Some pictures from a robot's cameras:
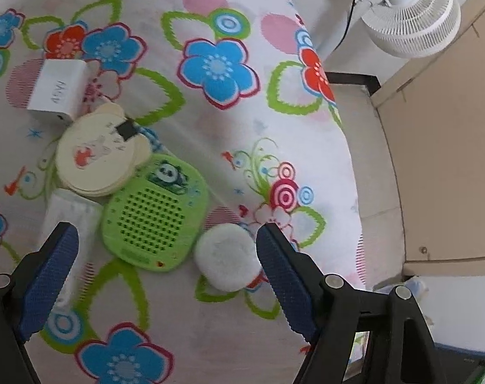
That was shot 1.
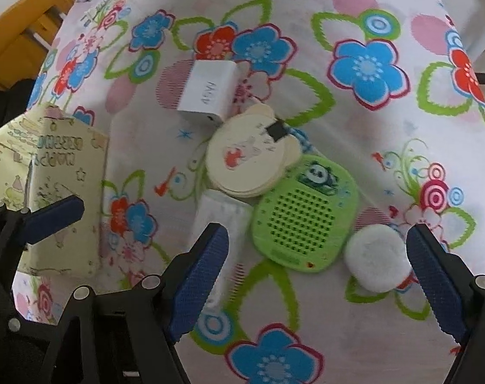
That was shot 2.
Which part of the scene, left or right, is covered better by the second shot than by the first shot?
Left
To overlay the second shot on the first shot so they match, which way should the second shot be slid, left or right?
Left
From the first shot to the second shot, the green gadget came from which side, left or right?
Left
